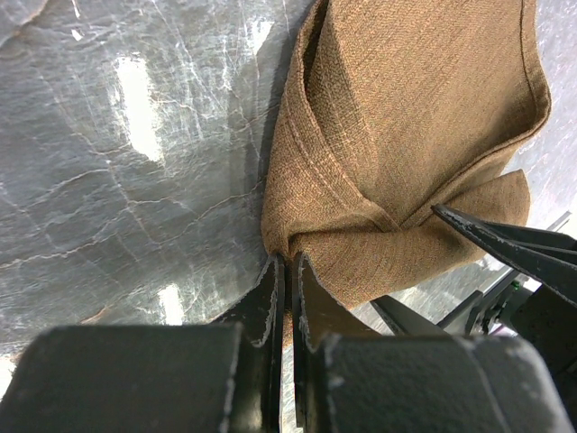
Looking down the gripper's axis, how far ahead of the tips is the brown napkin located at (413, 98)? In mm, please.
Roughly 76 mm.

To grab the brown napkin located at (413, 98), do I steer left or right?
Right.

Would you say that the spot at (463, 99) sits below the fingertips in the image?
No.

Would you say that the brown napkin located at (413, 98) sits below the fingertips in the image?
No.

